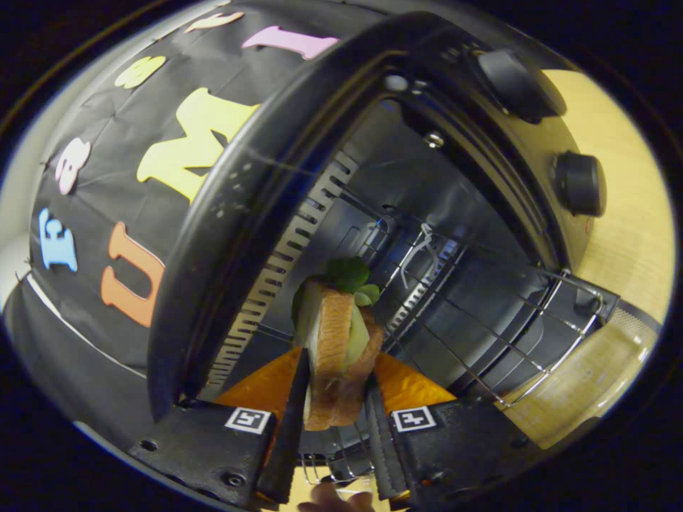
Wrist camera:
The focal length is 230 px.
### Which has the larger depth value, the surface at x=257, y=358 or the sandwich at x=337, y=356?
the surface at x=257, y=358

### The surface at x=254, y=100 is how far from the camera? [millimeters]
422 mm

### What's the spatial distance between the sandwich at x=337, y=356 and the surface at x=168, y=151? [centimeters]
67.4 cm

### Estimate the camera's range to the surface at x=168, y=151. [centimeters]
42.9 cm

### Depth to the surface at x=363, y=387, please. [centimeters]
10.1 cm

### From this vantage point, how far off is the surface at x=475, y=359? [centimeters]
14.9 cm

